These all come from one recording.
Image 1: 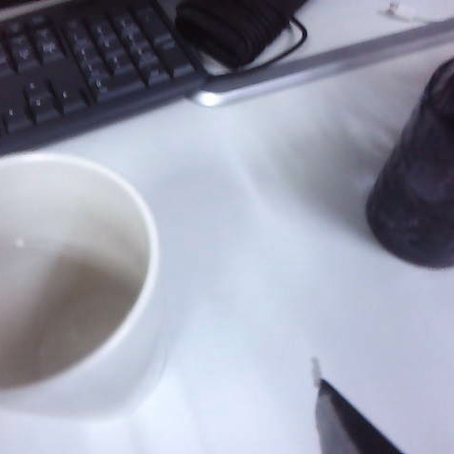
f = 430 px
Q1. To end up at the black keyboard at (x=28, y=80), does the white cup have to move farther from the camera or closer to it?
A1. farther

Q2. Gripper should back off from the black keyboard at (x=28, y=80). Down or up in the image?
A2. down

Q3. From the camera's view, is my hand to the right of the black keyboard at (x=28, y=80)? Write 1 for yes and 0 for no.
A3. 1

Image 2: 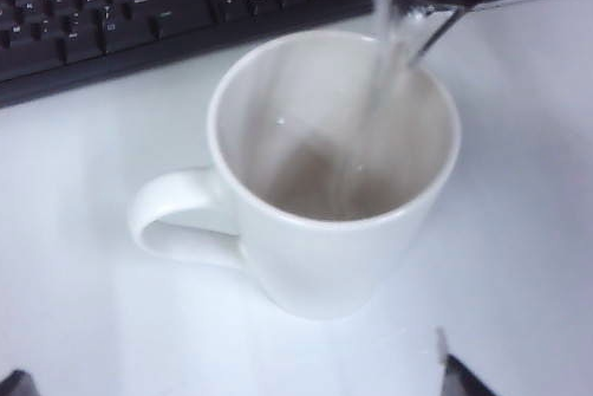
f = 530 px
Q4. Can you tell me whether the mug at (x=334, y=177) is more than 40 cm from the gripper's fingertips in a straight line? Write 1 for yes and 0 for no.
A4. 0

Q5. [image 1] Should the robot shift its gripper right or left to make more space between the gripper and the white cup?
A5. right

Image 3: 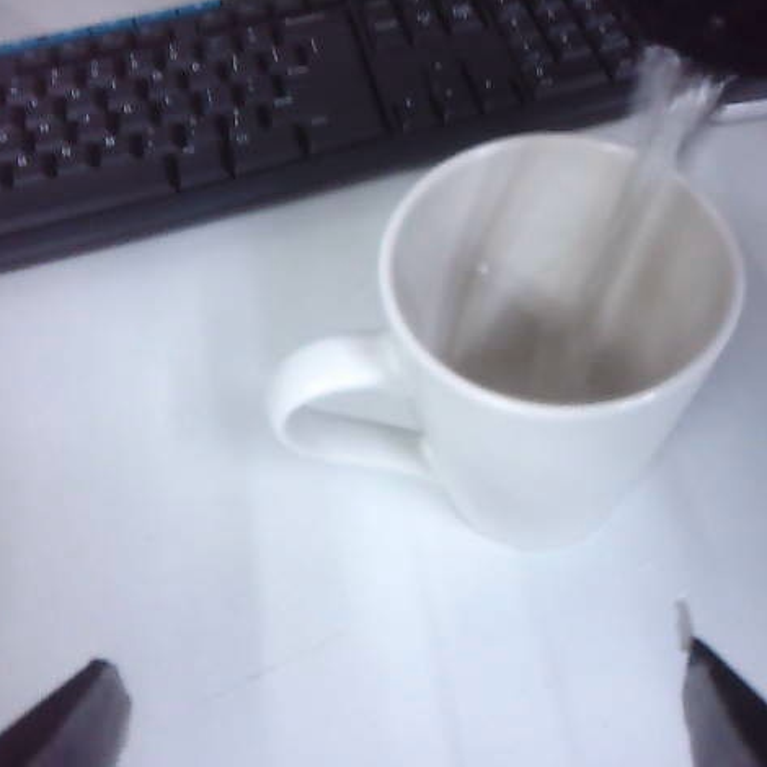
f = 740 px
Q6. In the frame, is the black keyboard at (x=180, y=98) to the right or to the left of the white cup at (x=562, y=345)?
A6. left

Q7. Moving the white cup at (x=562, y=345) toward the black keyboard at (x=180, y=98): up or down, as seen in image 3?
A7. up

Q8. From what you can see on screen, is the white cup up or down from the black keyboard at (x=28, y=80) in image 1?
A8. down

